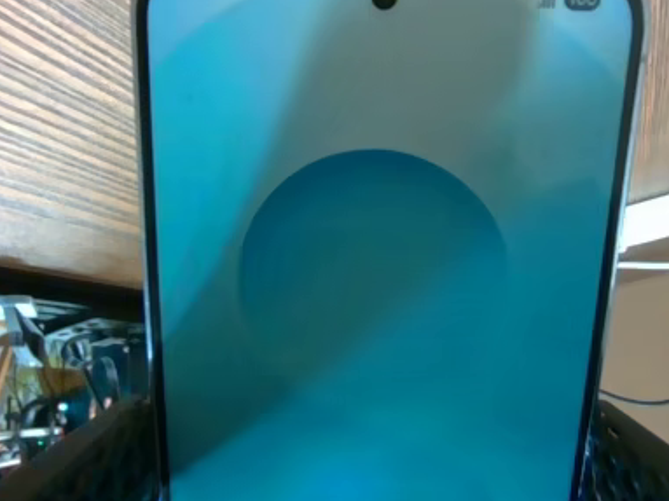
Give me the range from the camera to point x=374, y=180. 0.072m
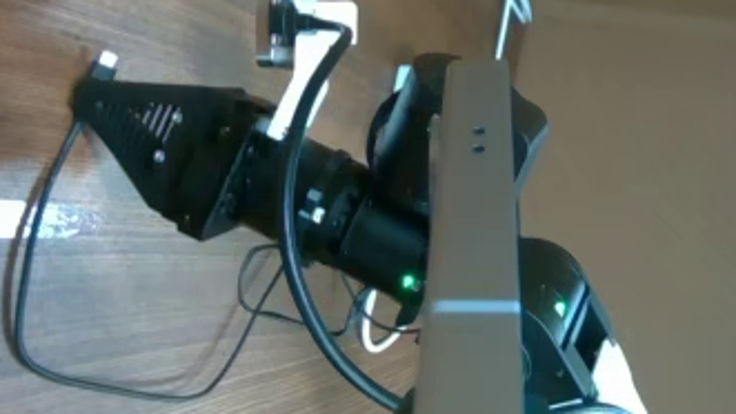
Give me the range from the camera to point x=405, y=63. 0.741m
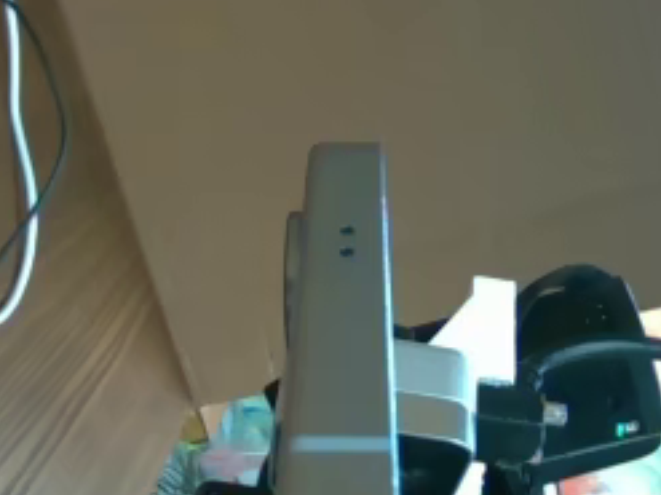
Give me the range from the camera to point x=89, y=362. 0.834m
